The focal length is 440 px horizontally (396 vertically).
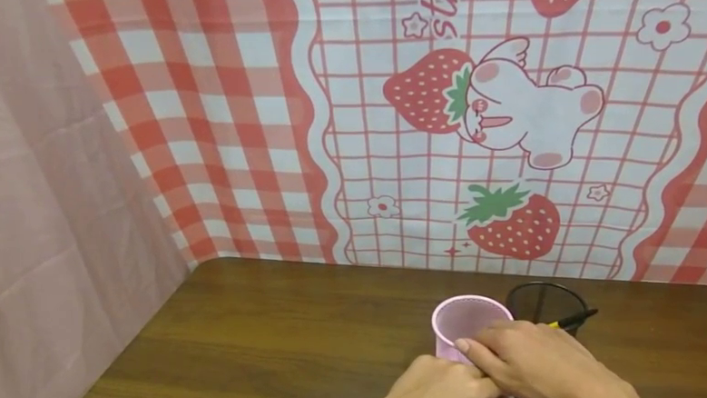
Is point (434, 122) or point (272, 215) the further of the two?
point (272, 215)

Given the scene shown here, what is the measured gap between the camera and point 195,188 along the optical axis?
2.302ft

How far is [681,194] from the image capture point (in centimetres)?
52.4

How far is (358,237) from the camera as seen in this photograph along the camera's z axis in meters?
0.694

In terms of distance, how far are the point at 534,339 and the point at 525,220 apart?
265 mm

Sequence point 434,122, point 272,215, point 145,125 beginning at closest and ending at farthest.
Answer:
point 434,122 → point 145,125 → point 272,215

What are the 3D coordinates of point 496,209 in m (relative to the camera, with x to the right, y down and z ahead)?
(0.202, 0.015, 0.609)

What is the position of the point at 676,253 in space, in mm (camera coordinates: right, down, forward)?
(460, 84, 587)

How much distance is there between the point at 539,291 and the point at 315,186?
1.115ft

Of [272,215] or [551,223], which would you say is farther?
[272,215]

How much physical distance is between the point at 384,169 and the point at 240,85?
20.8cm

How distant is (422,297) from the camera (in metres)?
0.660

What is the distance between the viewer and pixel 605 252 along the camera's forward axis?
2.005 feet

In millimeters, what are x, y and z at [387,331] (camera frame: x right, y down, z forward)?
(46, 204, 592)

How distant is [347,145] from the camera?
1.919 feet

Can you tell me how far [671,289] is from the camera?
2.014 feet

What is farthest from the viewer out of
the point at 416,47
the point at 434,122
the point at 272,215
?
the point at 272,215

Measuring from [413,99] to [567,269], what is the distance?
1.234ft

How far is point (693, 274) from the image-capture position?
601 mm

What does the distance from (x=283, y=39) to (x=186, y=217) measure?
1.169 ft

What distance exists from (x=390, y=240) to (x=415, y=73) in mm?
288

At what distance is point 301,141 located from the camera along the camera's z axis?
0.590m
